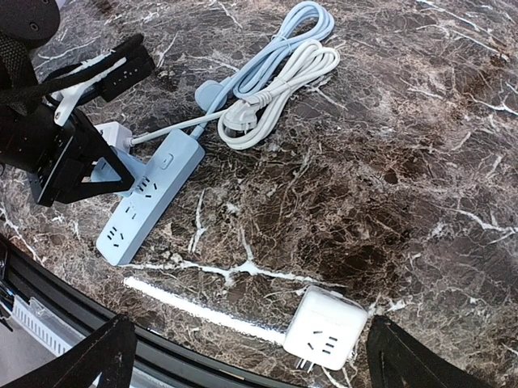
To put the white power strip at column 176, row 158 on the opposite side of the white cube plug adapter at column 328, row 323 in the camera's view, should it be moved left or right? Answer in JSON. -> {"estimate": "right"}
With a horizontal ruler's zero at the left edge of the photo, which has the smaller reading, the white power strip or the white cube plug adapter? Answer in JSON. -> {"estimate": "the white power strip"}
